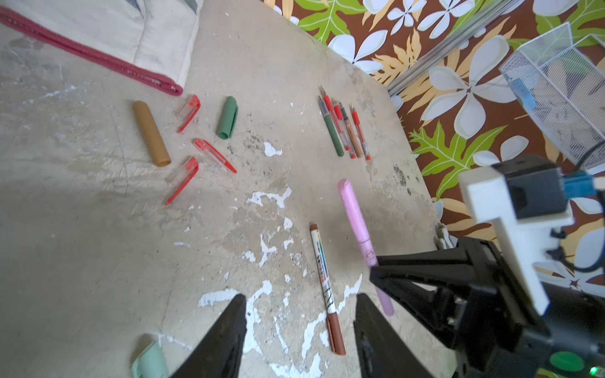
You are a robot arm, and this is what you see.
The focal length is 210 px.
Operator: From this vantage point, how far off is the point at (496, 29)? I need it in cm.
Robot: 58.9 centimeters
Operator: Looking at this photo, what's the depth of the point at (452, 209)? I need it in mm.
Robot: 647 millimeters
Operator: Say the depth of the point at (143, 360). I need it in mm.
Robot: 140 millimeters
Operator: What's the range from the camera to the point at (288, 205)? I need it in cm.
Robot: 27.6 centimeters
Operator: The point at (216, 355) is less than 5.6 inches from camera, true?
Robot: yes
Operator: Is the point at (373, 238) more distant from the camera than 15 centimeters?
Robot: yes
